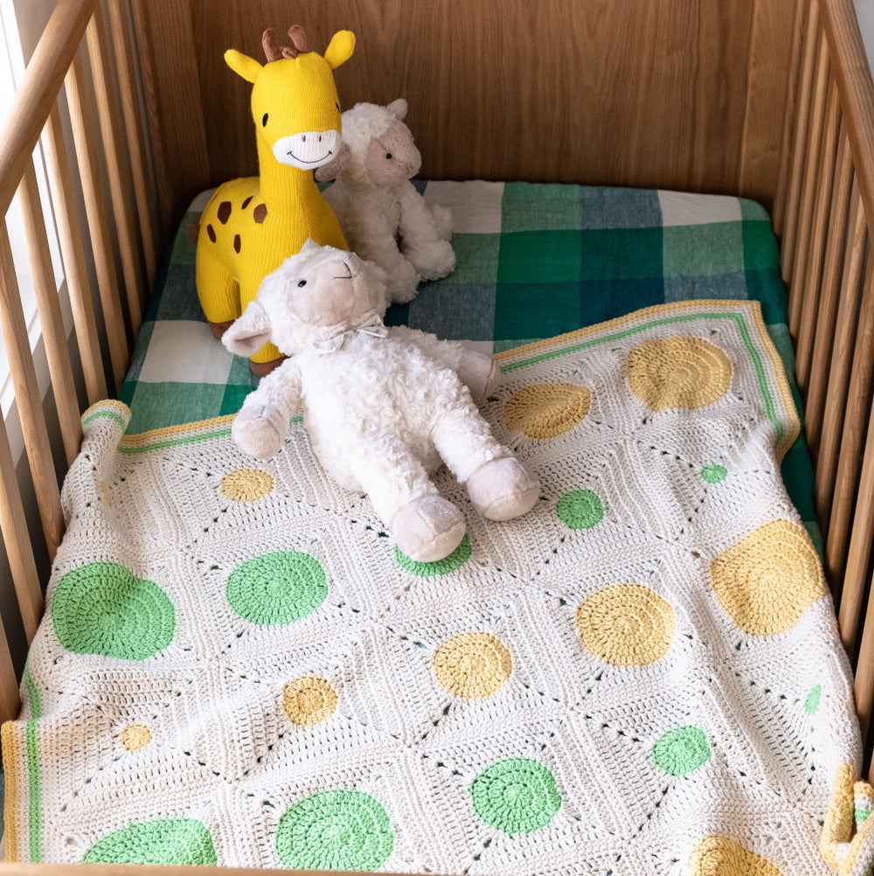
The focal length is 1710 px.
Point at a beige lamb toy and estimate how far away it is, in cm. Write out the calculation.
Position in the image: (374, 401)
Edges: (261, 286), (495, 519)
Size in the image = sqrt((495 - 261)^2 + (519 - 286)^2) = 330 px
True size ≈ 32.3 cm
Distance from the camera = focal length * true size / size in the image = 1710 * 32.3 / 330 = 167.4 cm
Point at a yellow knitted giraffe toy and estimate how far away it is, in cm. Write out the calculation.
Position in the image: (281, 182)
Edges: (218, 337), (302, 30)
Size in the image = sqrt((302 - 218)^2 + (337 - 30)^2) = 318 px
True size ≈ 32.8 cm
Distance from the camera = focal length * true size / size in the image = 1710 * 32.8 / 318 = 176.4 cm
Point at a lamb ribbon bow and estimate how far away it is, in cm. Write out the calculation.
Position in the image: (343, 334)
Edges: (313, 349), (382, 321)
Size in the image = sqrt((382 - 313)^2 + (349 - 321)^2) = 74 px
True size ≈ 7.4 cm
Distance from the camera = focal length * true size / size in the image = 1710 * 7.4 / 74 = 171.0 cm
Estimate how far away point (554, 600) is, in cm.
160.1
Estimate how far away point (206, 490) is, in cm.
171.4
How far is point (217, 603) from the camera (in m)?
1.618
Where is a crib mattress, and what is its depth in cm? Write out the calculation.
Position in the image: (502, 286)
Edges: (140, 338), (776, 249)
Size in the image = sqrt((776 - 140)^2 + (338 - 249)^2) = 642 px
True size ≈ 73.2 cm
Distance from the camera = focal length * true size / size in the image = 1710 * 73.2 / 642 = 195.0 cm
